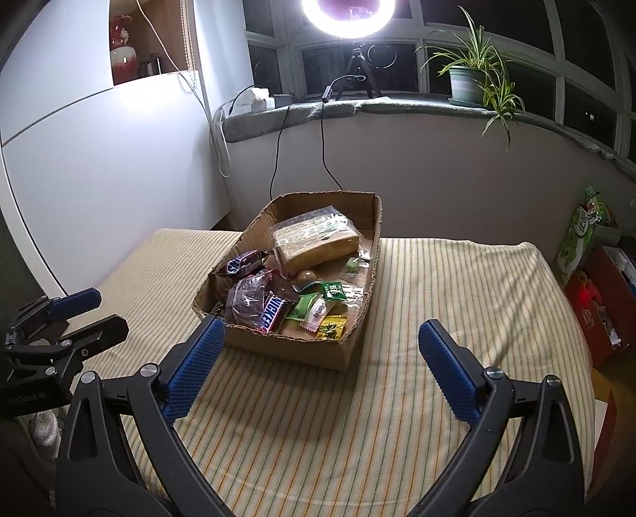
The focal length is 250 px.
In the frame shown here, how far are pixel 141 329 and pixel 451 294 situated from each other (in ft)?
1.377

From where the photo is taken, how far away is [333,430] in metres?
0.165

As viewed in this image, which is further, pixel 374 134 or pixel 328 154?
pixel 328 154

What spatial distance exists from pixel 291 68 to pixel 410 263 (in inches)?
51.43

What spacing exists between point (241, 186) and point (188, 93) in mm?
358

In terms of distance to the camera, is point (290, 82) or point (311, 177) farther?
point (290, 82)

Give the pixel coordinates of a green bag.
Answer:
[582, 234]

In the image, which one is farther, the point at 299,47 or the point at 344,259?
the point at 299,47

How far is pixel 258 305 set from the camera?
9.10 inches

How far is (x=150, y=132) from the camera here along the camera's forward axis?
45.4 cm

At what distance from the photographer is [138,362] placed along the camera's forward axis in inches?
8.83

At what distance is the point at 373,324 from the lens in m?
0.251

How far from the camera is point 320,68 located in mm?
1090

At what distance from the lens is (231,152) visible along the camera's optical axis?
682 mm

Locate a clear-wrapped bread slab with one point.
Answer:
(318, 242)

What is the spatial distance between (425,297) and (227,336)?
22.4 cm

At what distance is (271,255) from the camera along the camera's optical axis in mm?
369

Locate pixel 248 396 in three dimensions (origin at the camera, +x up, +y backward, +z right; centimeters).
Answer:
(-13.8, -19.7, -6.8)

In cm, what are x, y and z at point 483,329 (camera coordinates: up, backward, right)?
(-8.5, -21.4, 17.8)
